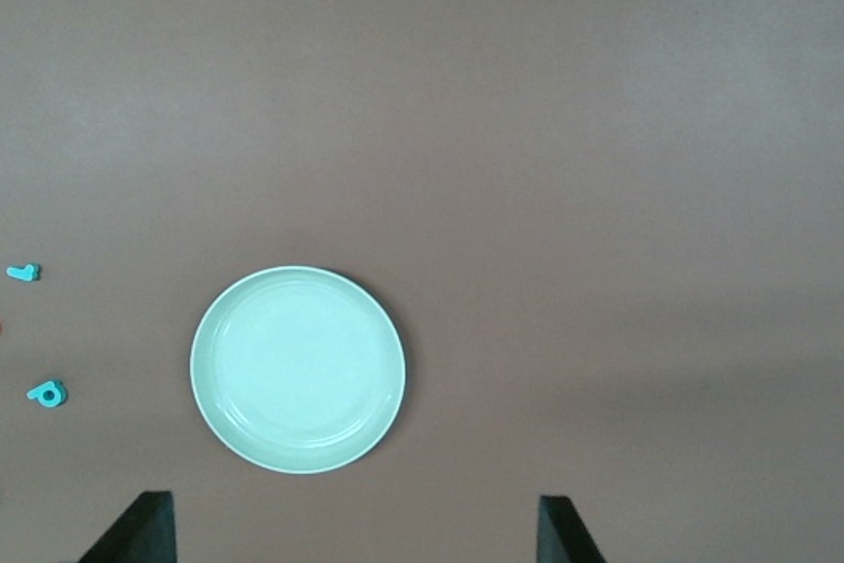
1. Compared with the jaws, is the round mint-green plate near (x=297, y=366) on the left or the right?
Left
